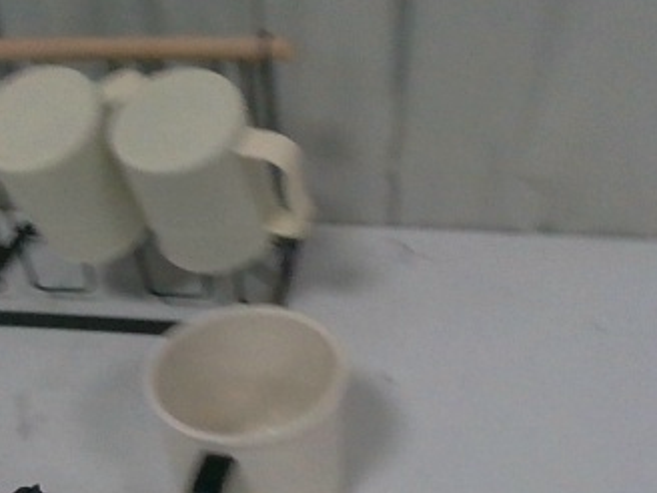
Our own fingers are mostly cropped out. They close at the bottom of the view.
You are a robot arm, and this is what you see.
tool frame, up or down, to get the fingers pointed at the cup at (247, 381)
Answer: down
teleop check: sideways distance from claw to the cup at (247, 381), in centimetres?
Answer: left 2.3
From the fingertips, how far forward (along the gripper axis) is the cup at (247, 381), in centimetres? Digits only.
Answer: 28.7
